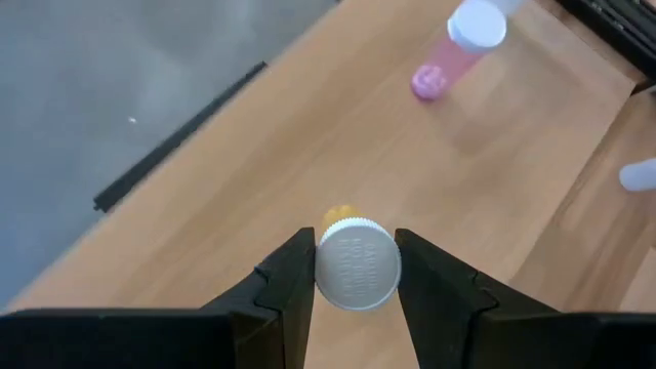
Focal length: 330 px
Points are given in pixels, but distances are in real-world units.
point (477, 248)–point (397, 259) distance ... 118 millimeters
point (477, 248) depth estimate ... 191 millimeters
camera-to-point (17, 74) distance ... 1021 millimeters
